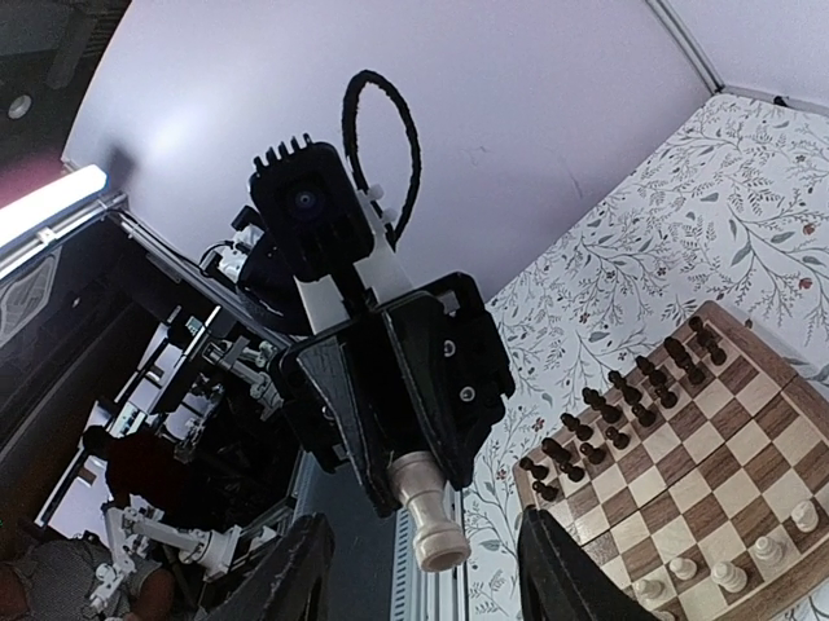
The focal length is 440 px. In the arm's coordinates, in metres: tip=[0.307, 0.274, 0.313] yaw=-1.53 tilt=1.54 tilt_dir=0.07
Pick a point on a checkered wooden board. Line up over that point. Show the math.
Checkered wooden board: pixel (709, 479)
Where the gripper would land: (447, 544)
Gap right in the image ≈ 0.043 m
Gap up in the image ≈ 0.123 m
Image right, in the arm's axes = (cos(yaw), sin(yaw)) = (cos(-1.53), sin(-1.53)) = (0.041, -0.999)
Image up, in the arm's axes = (-sin(yaw), cos(yaw)) = (0.999, 0.041)
Move = gap right · image right + gap up · image up = 0.043 · (0.041, -0.999) + 0.123 · (0.999, 0.041) = (0.125, -0.038) m
Goal = tip + move = (0.307, 0.274) + (0.125, -0.038) = (0.432, 0.236) m
Length of the move = √(0.125² + (-0.038)²) = 0.131 m
Lined up before moving (within 0.02 m)? 0.131 ≥ 0.02, so no
